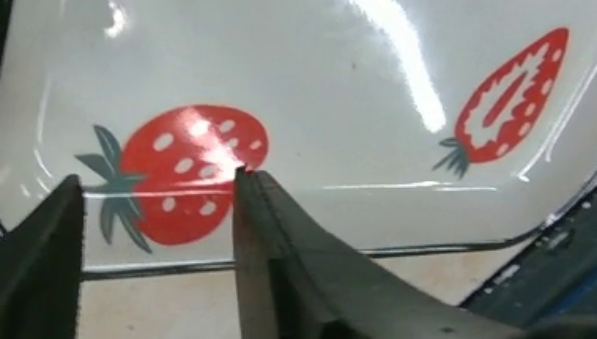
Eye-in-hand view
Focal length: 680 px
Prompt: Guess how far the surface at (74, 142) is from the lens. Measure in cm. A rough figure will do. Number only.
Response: 18

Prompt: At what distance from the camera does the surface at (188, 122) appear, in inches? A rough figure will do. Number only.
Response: 8

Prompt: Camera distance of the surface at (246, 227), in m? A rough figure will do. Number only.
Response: 0.14

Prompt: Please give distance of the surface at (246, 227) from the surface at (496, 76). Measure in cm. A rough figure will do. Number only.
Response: 16

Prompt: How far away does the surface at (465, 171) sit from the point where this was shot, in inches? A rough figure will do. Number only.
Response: 12

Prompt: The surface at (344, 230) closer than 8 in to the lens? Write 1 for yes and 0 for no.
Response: 0

